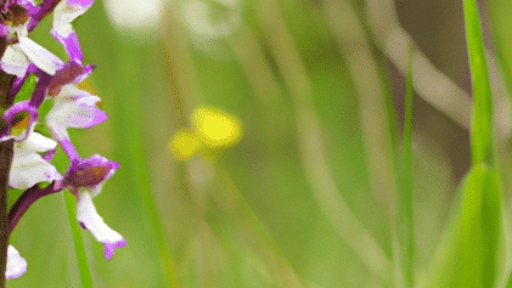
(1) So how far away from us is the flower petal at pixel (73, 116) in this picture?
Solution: approx. 166 millimetres
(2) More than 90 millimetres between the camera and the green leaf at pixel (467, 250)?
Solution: yes
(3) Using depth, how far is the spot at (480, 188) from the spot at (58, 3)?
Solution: approx. 95 millimetres
